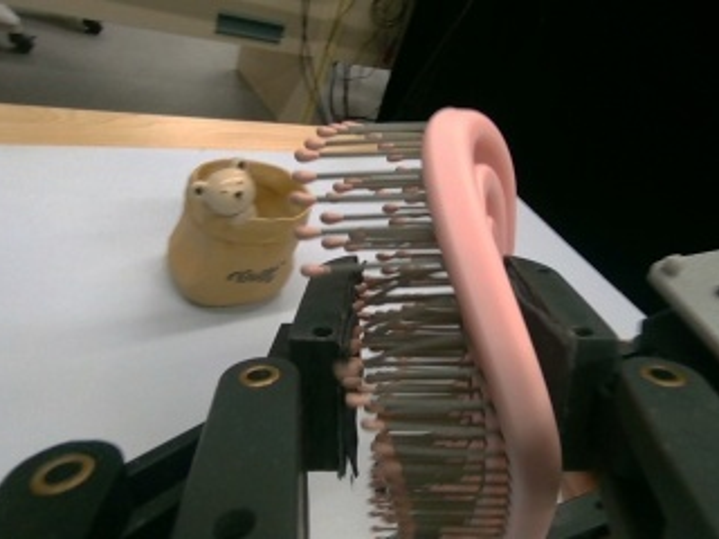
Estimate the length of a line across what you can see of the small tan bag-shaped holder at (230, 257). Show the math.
Physical size ≈ 7.3 cm
Edge pixels: (180, 218), (292, 251)
Apparent size = sqrt((292 - 180)^2 + (251 - 218)^2) = 117 px
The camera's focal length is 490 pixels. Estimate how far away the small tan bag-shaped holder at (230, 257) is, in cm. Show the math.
Depth = focal length * physical size / apparent size = 490 * 7.3 / 117 = 30.6 cm
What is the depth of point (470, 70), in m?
1.556
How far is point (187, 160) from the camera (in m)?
0.442
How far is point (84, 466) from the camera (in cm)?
5.7
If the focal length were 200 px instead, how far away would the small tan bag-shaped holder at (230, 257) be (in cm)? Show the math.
Depth = focal length * physical size / apparent size = 200 * 7.3 / 117 = 12.5 cm
